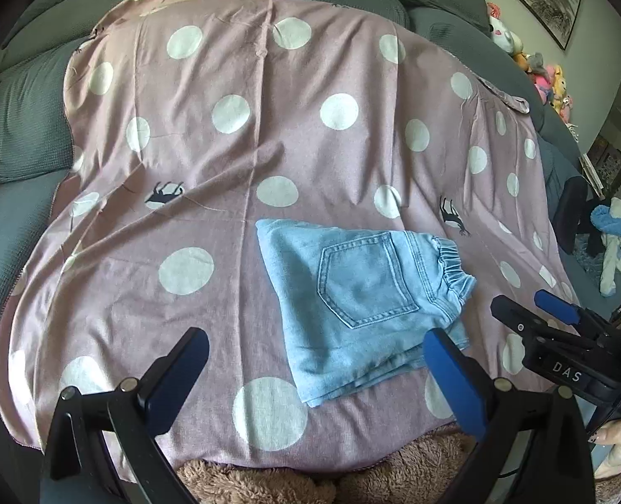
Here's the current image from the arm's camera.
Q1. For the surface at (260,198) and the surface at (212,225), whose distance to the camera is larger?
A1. surface at (260,198)

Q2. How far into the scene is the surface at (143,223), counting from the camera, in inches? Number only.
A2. 11.8

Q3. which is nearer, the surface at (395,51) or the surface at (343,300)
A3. surface at (343,300)

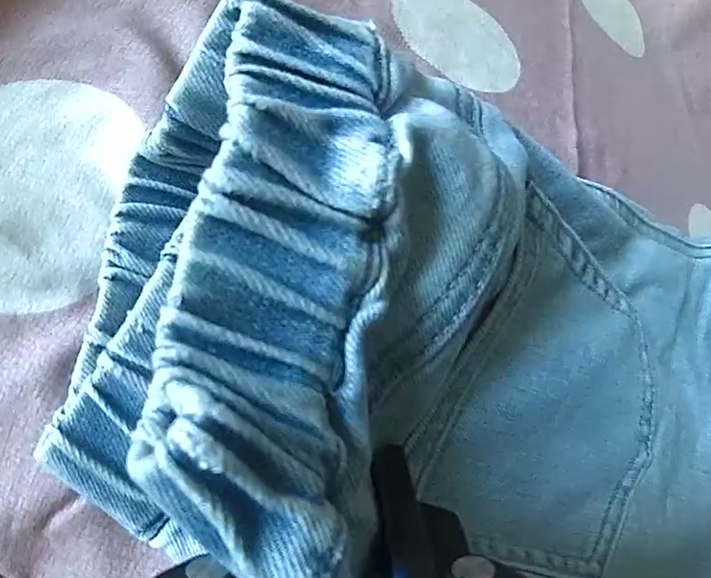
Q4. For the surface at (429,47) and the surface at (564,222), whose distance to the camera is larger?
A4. surface at (429,47)

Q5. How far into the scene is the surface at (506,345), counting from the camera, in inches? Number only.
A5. 5.9

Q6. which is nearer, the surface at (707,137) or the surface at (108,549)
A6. surface at (108,549)

